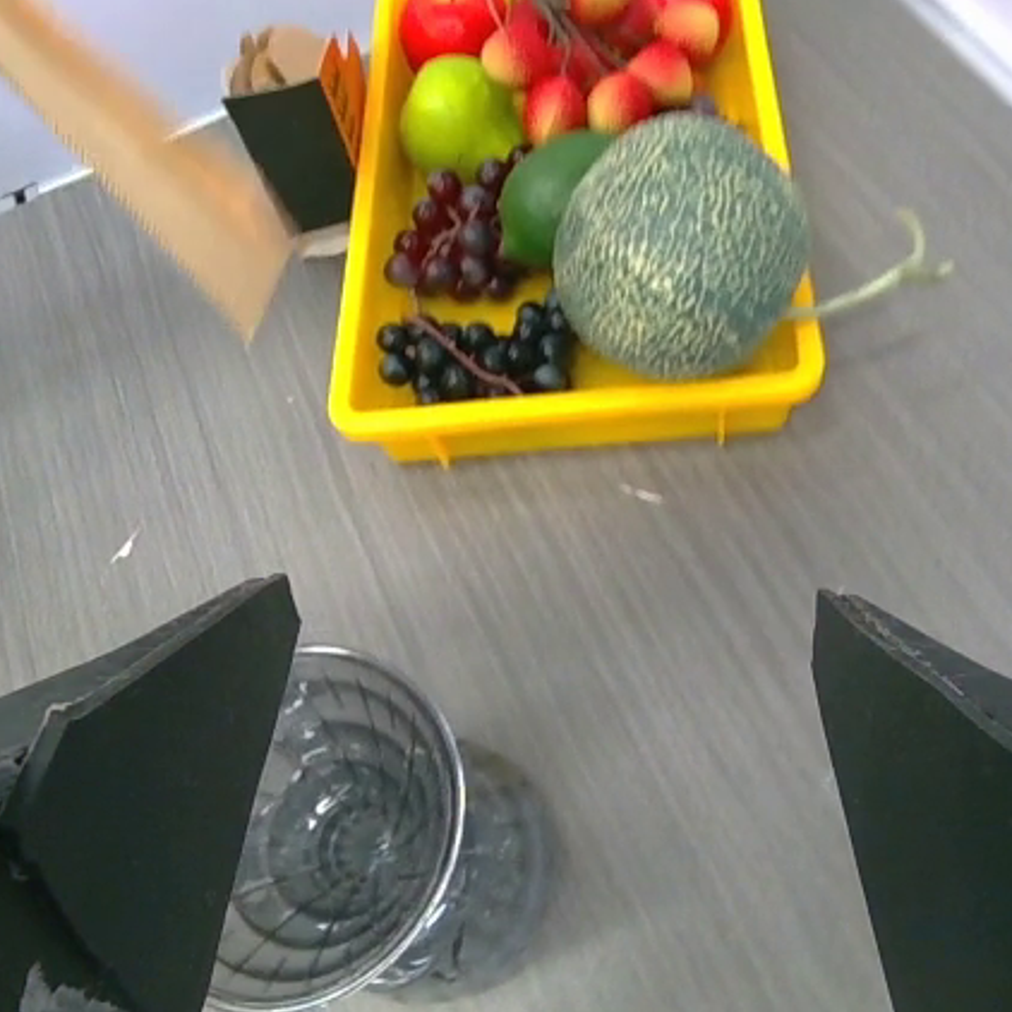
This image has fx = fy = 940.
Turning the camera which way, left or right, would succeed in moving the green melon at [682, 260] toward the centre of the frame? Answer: right
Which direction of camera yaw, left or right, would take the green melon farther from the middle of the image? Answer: left
